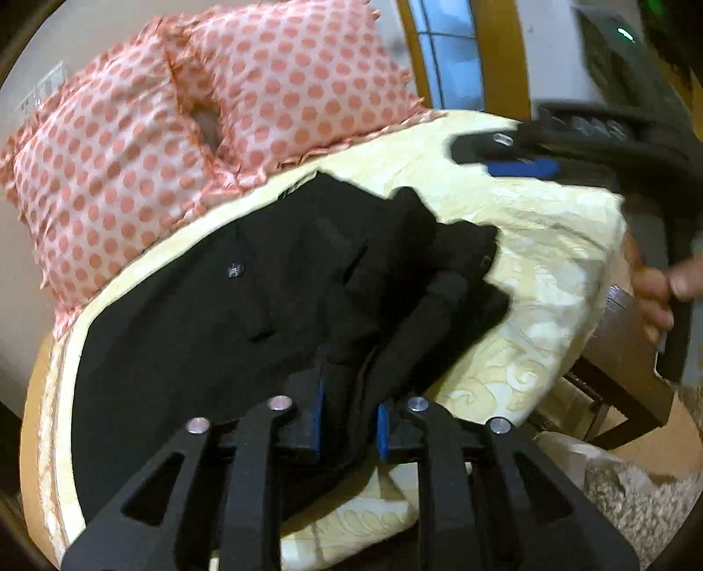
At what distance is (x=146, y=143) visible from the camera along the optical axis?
1.021ft

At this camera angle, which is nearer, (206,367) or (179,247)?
(206,367)

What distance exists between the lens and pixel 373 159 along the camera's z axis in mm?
410

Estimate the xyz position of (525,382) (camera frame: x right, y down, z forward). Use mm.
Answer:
(95, 52, 118)

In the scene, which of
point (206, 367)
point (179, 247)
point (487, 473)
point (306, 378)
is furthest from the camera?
point (179, 247)

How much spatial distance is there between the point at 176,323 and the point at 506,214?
0.311 meters

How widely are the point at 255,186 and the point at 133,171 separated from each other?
231 millimetres

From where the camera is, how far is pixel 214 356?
15.4 centimetres

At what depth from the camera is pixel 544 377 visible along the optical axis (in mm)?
116

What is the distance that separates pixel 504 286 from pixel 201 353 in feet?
0.692

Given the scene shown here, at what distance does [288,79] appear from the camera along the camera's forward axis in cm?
35.5

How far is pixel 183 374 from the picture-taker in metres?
0.147

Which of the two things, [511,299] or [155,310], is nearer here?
[511,299]

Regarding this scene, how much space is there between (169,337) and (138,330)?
51mm

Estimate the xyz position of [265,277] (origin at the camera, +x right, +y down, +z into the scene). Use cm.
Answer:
(-5.9, -0.7, 18.2)

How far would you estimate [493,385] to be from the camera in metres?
0.124

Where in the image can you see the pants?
[246,308]

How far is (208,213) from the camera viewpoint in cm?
39.1
